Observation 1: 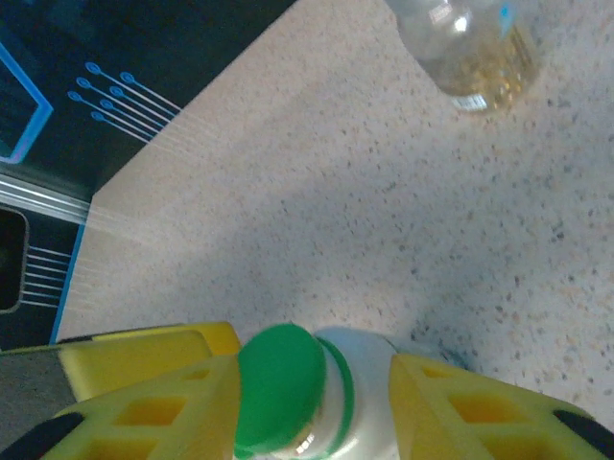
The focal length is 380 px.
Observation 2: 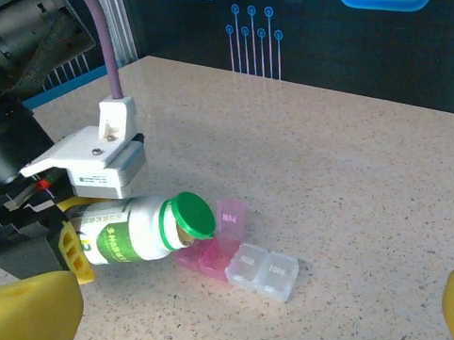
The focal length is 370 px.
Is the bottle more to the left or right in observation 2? left
